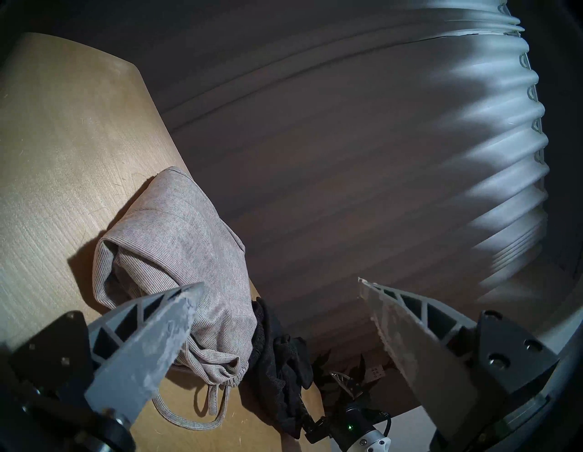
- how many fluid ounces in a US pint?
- 16 fluid ounces
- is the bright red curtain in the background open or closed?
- The curtain is greyish, not bright red
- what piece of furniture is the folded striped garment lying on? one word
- Table
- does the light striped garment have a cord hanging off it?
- Yes, a looped cord
- Distance of the grey pants near (176, 240) from the lens? I need it in mm. No need to be exact. Reply in plain English.
- Looking through the camera, the grey pants near (176, 240) are about 193 mm away.
- What's the camera's distance to the spot at pixel (154, 96)? I need it in mm. No need to be exact. Reply in plain English.
- In camera coordinates, the spot at pixel (154, 96) has a depth of 810 mm.
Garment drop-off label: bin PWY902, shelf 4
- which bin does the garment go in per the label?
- The garment goes in bin PWY902.
- Which object, the spot at pixel (408, 418) or the spot at pixel (88, 305), has more distance to the camera? Reply in plain English.
- Given the spot at pixel (408, 418) and the spot at pixel (88, 305), the farther one from the lens is the spot at pixel (408, 418).
